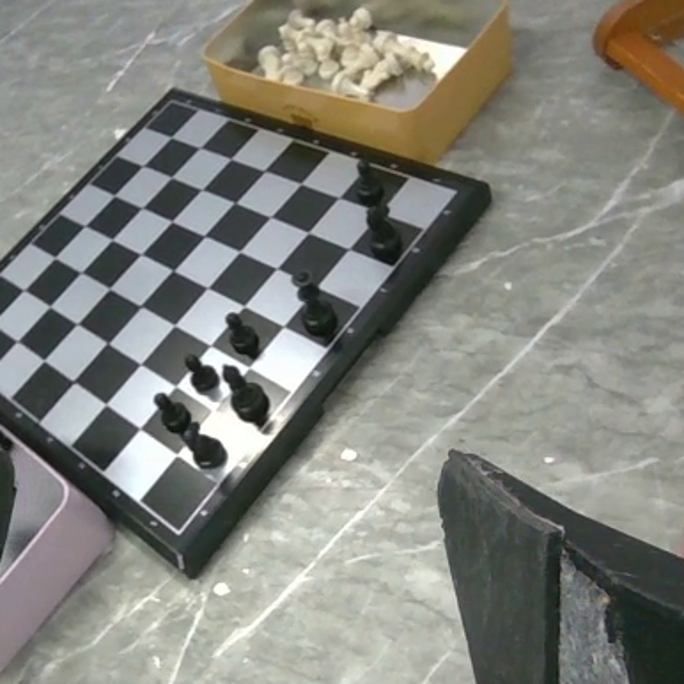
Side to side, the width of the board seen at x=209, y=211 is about 27.7 cm.
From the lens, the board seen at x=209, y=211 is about 51.3 cm away.
